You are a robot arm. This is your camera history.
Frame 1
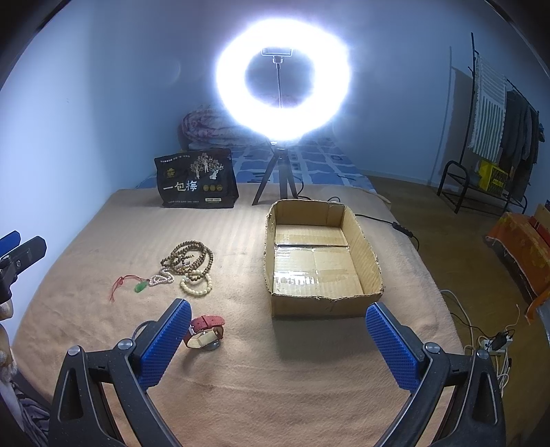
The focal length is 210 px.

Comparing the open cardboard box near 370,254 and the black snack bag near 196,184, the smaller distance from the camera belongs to the open cardboard box.
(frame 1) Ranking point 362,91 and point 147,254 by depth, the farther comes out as point 362,91.
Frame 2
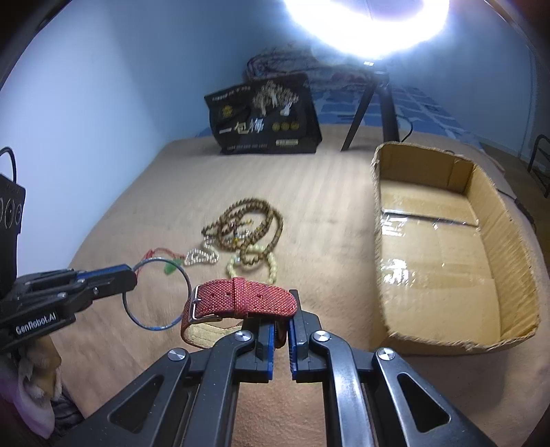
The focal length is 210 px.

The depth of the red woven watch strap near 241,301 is 0.084 m.
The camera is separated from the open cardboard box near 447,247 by 0.188 m.
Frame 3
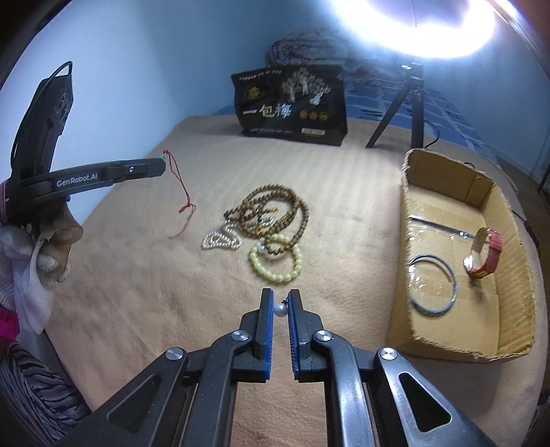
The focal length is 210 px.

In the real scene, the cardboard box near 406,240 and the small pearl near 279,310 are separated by 0.120 m, point to point.
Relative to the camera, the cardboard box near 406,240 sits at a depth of 0.154 m.
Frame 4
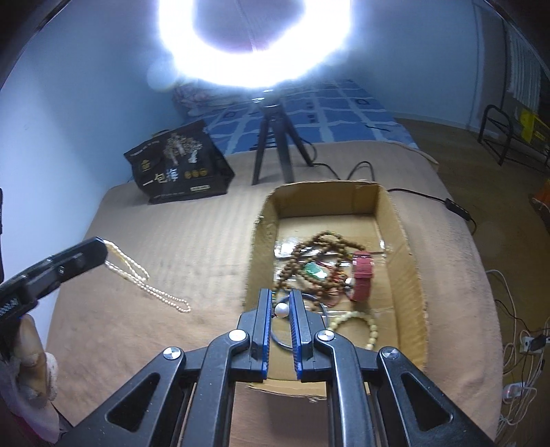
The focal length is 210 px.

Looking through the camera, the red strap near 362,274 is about 0.200 m away.
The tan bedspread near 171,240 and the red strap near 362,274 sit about 0.337 m from each other.
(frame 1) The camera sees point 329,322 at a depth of 0.299 m.
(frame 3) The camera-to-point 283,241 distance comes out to 0.247 m.
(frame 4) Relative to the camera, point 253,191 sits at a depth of 0.414 m.
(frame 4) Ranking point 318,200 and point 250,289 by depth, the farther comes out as point 318,200.
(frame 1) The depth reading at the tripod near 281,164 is 0.488 m.
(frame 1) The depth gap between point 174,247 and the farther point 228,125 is 0.660 m.
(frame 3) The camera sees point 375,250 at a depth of 0.222 m.
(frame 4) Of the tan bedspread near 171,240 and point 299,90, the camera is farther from point 299,90.
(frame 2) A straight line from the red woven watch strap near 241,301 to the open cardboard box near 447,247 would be 0.238 m long.
